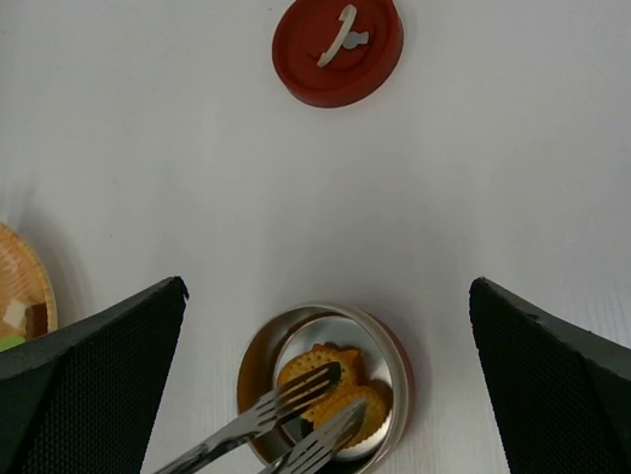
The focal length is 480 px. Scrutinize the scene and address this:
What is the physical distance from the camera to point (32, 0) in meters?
0.602

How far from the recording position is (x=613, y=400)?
74 mm

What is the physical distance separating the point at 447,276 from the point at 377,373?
84 mm

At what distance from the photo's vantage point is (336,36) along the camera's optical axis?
368 millimetres

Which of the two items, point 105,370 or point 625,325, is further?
point 625,325

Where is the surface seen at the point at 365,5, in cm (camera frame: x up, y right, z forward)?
(19.7, 4.3, 39.3)

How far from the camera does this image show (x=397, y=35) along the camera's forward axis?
373mm

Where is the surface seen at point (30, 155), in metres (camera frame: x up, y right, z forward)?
(0.092, -0.319, 0.536)

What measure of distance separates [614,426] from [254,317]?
332 mm

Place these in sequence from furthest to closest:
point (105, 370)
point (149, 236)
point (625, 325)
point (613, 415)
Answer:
1. point (149, 236)
2. point (625, 325)
3. point (105, 370)
4. point (613, 415)

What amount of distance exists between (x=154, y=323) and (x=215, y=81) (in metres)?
0.375

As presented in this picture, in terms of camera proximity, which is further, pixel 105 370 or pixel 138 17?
pixel 138 17

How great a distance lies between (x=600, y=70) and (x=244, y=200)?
0.965 ft

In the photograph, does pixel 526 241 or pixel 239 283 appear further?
pixel 239 283

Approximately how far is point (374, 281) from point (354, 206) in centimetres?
6.2

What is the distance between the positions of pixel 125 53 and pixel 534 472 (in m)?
0.546

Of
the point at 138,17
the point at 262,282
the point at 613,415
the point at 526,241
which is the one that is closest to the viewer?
the point at 613,415

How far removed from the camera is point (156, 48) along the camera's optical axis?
19.61 inches

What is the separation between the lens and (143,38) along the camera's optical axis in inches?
20.06

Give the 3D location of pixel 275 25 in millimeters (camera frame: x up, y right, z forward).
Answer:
(201, -39, 445)

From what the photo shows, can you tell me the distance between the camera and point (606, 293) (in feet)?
0.971

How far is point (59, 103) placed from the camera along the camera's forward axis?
537 mm

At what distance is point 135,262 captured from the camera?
44.7 cm
